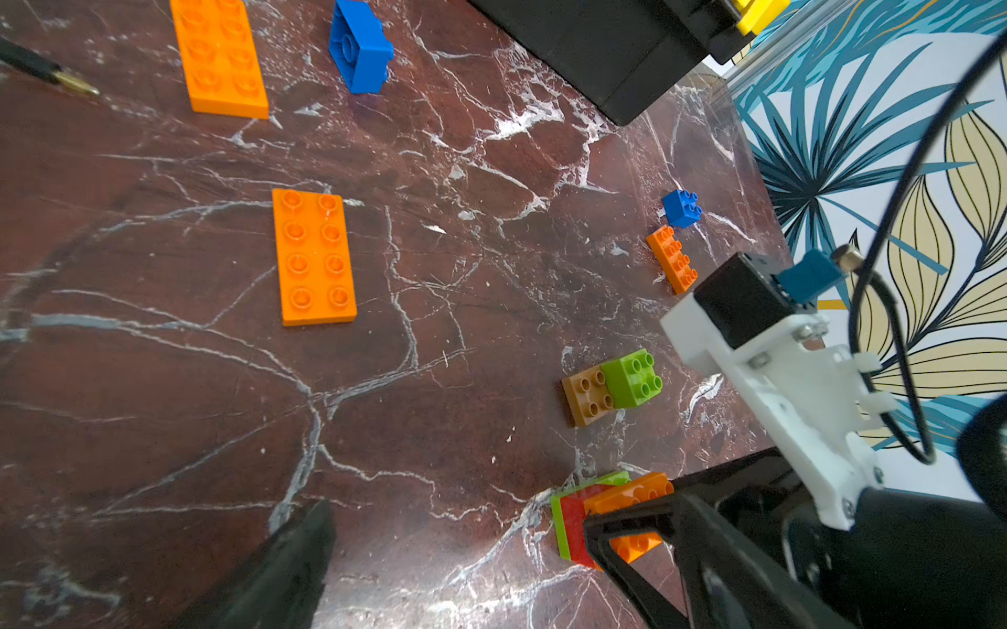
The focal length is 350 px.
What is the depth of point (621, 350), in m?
0.29
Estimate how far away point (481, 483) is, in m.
0.20
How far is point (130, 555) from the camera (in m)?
0.12
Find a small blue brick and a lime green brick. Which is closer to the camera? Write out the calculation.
Small blue brick: pixel (362, 51), depth ≈ 20.0 cm
Lime green brick: pixel (634, 383), depth ≈ 24.4 cm
Comparison: 20.0 < 24.4
Closer: small blue brick
